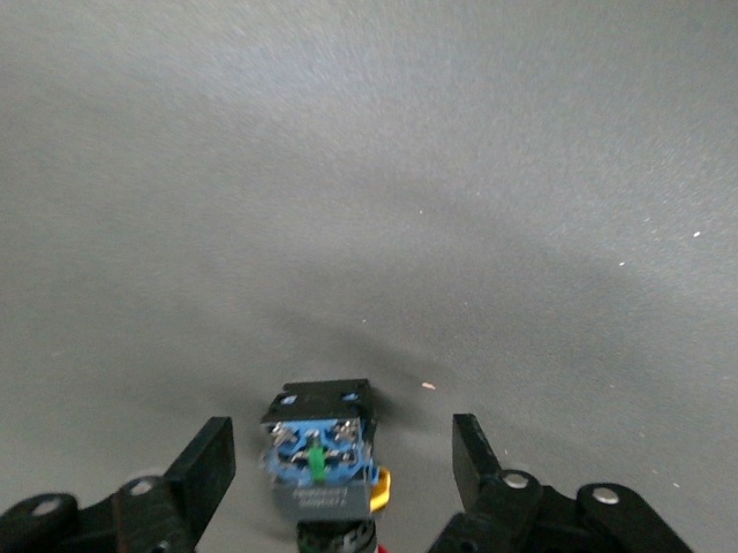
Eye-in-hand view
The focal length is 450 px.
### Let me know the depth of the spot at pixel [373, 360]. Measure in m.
0.168 m

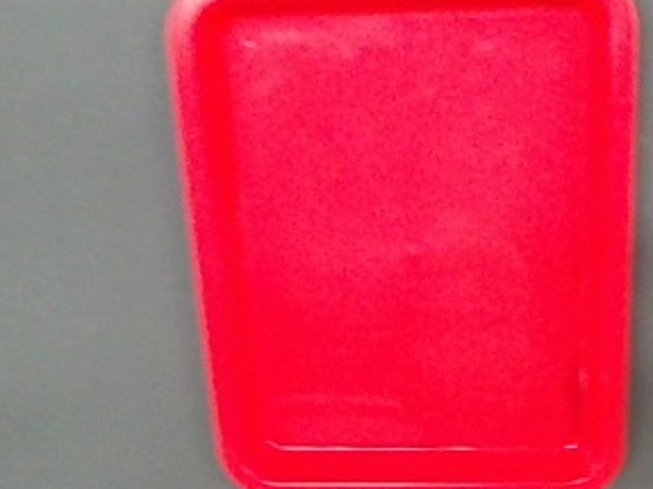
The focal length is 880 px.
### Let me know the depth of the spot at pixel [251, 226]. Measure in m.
0.577 m

